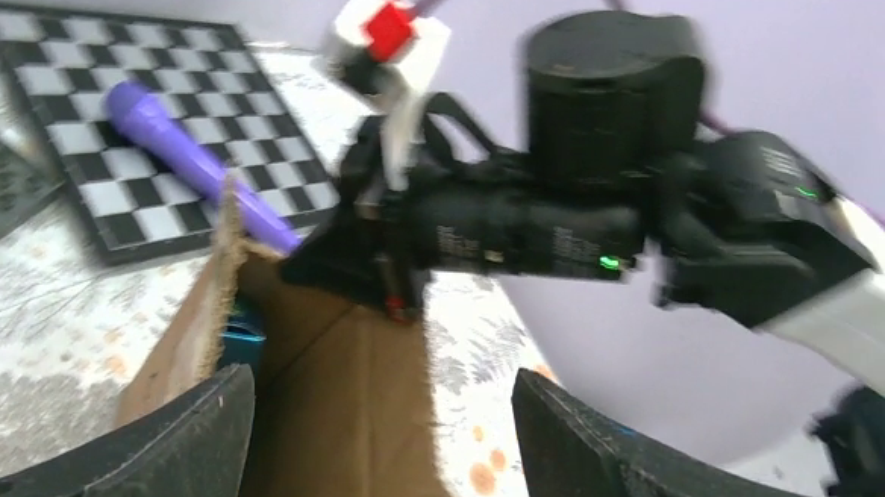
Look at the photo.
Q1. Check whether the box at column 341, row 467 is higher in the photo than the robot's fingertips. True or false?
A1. False

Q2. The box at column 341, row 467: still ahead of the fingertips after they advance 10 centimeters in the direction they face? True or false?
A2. False

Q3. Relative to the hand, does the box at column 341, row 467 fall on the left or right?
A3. Left

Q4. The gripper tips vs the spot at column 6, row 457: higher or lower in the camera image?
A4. Higher

